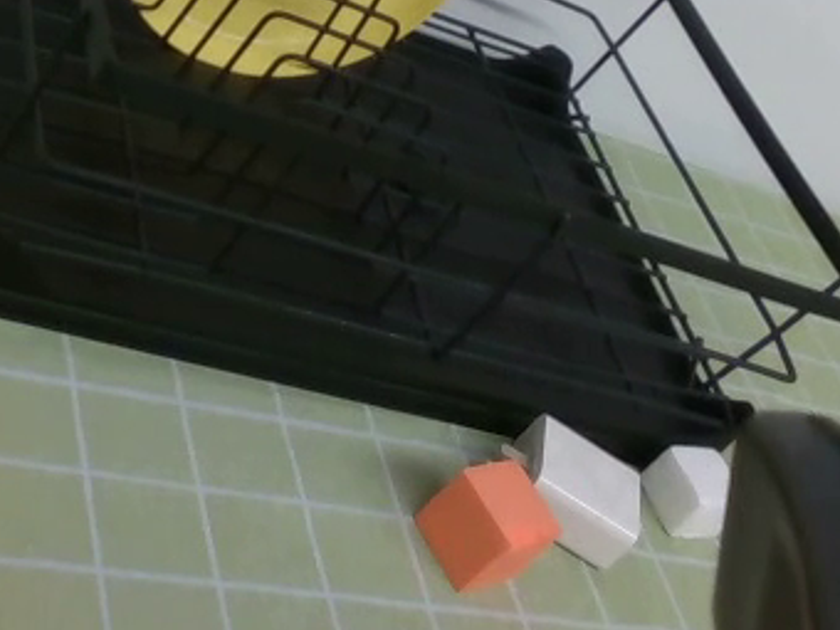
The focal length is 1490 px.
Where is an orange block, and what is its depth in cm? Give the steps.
Position in the image: (487, 520)
Edges: (435, 557), (537, 493)
Apparent size = √((537 − 435)² + (557 − 493)²) = 120 px
Actual size ≈ 4.9 cm
Depth = focal length × actual size / apparent size = 1490 × 4.9 / 120 = 60.8 cm
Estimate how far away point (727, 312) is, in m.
0.937
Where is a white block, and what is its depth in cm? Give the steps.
Position in the image: (586, 487)
Edges: (530, 464), (639, 533)
Apparent size = √((639 − 530)² + (533 − 464)²) = 129 px
Actual size ≈ 5.6 cm
Depth = focal length × actual size / apparent size = 1490 × 5.6 / 129 = 64.7 cm
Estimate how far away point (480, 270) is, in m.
0.774
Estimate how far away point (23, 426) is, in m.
0.549
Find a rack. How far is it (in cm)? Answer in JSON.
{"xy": [396, 228], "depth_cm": 71.4}
